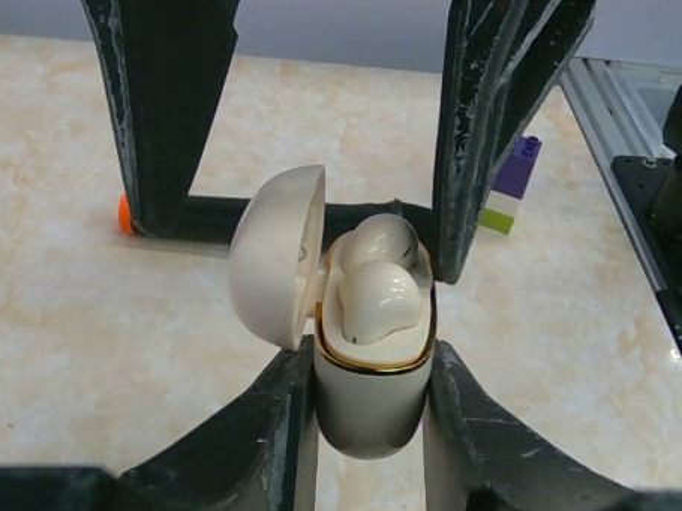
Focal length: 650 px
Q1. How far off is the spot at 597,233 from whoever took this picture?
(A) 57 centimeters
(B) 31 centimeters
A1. A

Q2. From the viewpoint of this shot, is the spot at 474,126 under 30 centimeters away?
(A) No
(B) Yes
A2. B

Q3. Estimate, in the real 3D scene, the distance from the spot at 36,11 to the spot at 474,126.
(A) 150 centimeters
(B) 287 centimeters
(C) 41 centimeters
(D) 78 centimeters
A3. D

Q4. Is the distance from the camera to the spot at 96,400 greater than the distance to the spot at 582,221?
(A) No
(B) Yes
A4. A

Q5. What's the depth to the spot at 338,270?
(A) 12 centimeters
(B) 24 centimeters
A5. A

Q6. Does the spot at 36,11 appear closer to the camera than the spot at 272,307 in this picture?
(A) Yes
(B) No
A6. B

